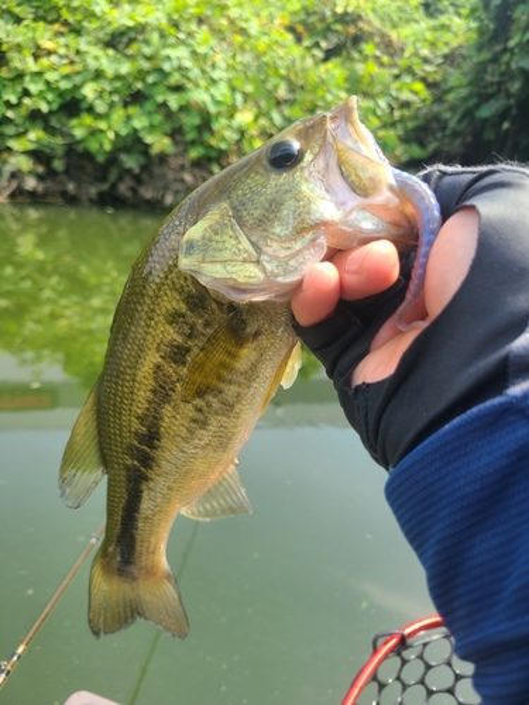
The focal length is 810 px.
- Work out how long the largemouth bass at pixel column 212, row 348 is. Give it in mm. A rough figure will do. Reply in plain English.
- The estimate for the length of the largemouth bass at pixel column 212, row 348 is 261 mm.
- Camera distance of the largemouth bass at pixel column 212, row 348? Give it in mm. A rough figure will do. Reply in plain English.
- The distance from the camera to the largemouth bass at pixel column 212, row 348 comes out to 353 mm.
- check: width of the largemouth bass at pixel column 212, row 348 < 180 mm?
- yes
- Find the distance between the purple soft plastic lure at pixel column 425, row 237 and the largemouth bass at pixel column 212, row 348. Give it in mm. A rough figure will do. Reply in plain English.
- The 3D distance between the purple soft plastic lure at pixel column 425, row 237 and the largemouth bass at pixel column 212, row 348 comes to 108 mm.
